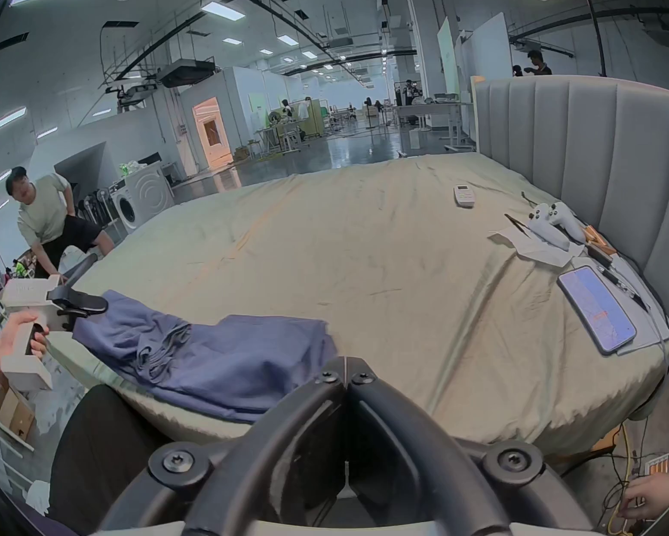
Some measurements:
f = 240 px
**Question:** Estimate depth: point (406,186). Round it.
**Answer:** 29 inches

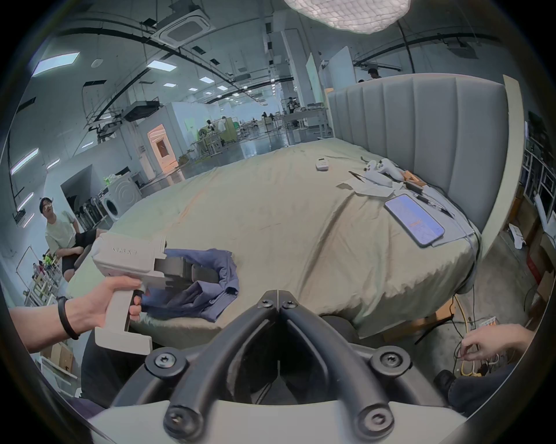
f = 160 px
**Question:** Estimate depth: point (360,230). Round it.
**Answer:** 13 inches

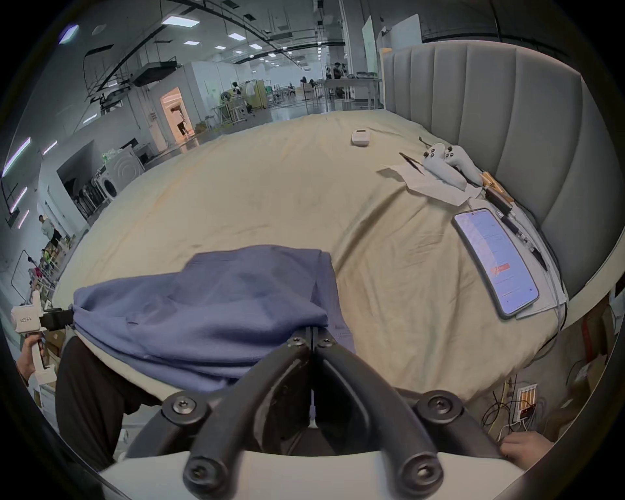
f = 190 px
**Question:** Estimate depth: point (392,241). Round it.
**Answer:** 9 inches

